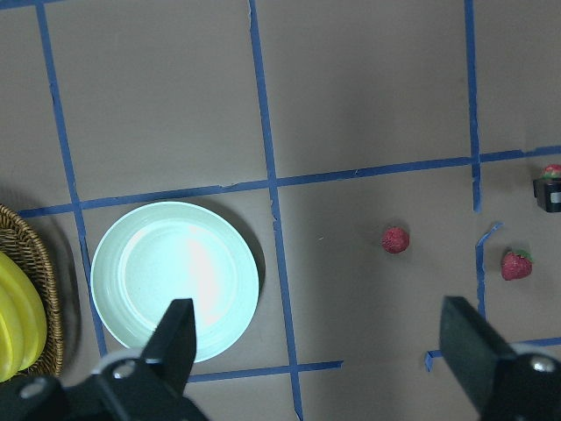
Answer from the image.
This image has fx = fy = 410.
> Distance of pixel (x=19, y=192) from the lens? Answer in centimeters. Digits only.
49.1
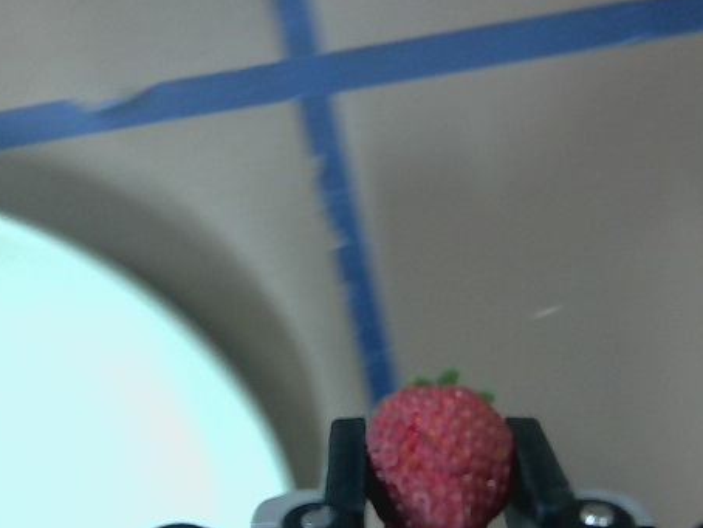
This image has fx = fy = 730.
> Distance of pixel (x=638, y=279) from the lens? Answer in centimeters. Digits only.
19.2
